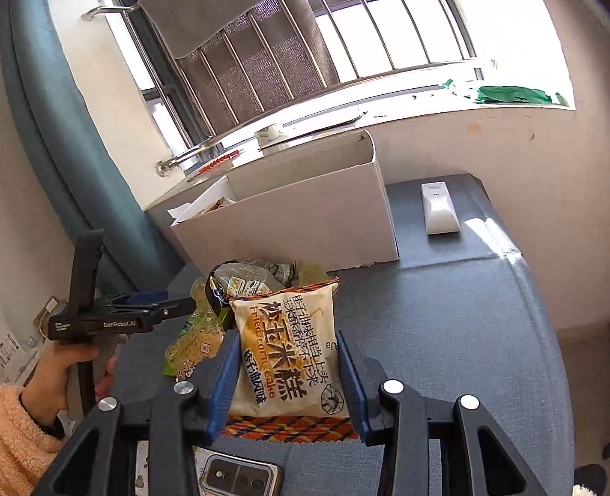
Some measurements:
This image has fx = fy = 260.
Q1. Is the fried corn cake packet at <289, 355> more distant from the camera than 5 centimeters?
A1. yes

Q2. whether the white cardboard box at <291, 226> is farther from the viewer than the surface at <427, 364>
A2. yes

